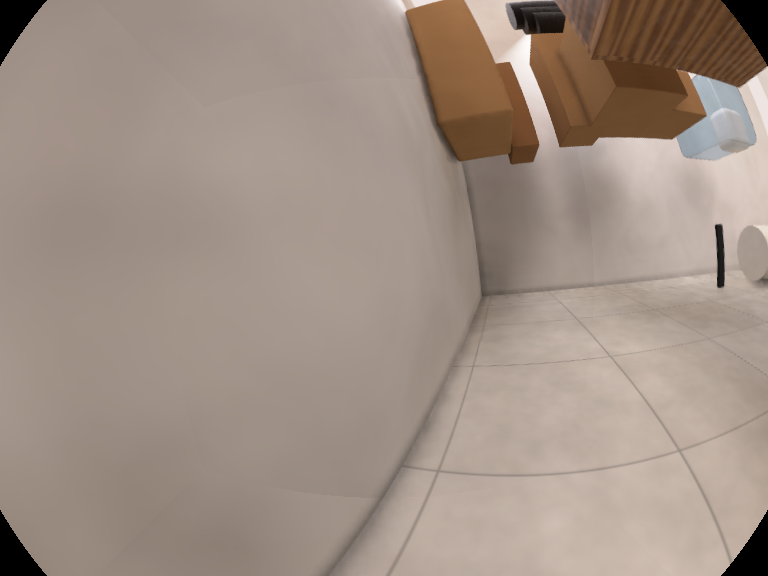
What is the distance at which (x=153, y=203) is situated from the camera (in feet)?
0.33

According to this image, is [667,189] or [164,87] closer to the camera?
[164,87]

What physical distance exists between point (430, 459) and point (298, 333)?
1.057ft

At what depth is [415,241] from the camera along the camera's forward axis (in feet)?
1.62

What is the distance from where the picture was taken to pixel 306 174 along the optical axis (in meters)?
0.22

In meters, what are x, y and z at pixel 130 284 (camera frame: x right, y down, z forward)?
(-0.126, -0.002, 0.090)

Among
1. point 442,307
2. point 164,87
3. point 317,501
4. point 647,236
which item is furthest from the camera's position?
point 647,236

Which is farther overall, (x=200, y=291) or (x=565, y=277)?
(x=565, y=277)

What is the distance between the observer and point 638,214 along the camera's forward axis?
1.14 metres

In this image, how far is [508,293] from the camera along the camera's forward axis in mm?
1627

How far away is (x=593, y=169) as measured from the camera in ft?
4.07

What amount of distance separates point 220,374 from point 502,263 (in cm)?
173.0

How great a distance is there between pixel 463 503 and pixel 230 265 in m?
0.38

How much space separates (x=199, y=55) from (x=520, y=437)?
2.015 feet

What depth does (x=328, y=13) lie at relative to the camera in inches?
10.01

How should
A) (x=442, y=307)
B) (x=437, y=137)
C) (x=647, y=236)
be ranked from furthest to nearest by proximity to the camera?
(x=647, y=236) > (x=437, y=137) > (x=442, y=307)

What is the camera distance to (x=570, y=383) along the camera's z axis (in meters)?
0.47

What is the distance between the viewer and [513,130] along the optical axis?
1.07m

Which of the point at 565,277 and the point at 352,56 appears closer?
the point at 352,56

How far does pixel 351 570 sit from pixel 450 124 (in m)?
1.18

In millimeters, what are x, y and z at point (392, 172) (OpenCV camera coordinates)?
(14, -194, 421)

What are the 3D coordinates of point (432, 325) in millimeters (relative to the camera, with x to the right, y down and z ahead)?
(102, 79, 551)

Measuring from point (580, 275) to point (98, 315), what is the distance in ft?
6.34
